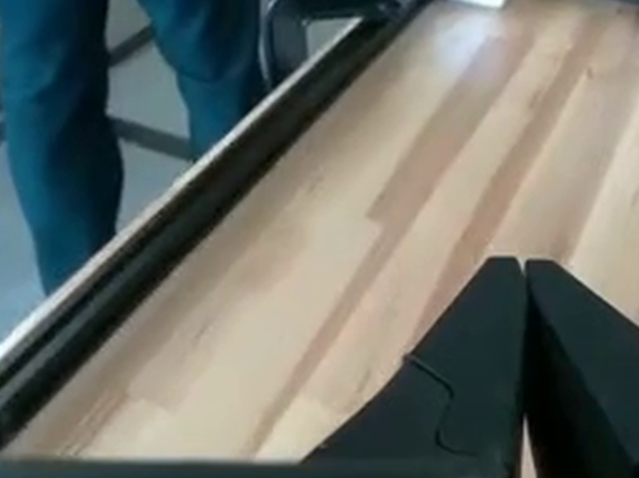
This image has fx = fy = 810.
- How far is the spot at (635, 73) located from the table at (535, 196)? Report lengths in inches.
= 6.5
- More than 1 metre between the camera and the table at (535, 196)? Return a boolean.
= False
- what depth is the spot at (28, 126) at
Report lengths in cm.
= 128.8
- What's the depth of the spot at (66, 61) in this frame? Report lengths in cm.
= 122.0
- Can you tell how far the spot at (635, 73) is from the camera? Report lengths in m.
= 0.550
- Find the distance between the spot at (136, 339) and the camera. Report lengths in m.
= 0.407
